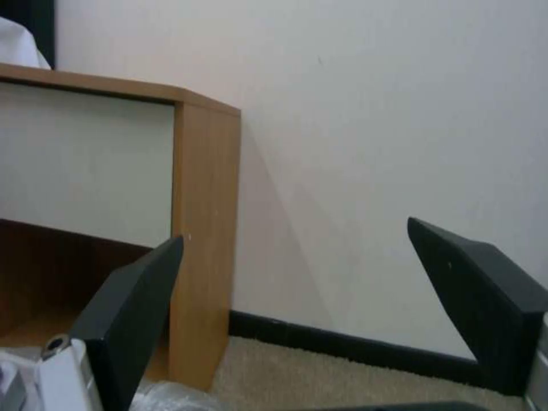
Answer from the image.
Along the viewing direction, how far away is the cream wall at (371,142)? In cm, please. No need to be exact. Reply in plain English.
The cream wall at (371,142) sits 66 cm from the camera.
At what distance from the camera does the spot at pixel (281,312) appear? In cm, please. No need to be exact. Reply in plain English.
The spot at pixel (281,312) appears at a camera distance of 75 cm.
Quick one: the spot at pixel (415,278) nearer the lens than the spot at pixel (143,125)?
no
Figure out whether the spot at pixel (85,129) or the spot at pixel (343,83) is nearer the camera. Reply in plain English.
When the spot at pixel (343,83) and the spot at pixel (85,129) are compared by distance to the camera, the closer is the spot at pixel (85,129).
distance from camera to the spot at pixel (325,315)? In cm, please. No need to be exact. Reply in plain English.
The spot at pixel (325,315) is at a depth of 73 cm.
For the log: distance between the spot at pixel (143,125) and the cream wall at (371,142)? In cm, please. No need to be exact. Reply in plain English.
Measured in 3D, the distance from the spot at pixel (143,125) to the cream wall at (371,142) is 50 cm.
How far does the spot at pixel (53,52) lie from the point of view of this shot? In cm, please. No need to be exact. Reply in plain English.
The distance between the lens and the spot at pixel (53,52) is 71 cm.
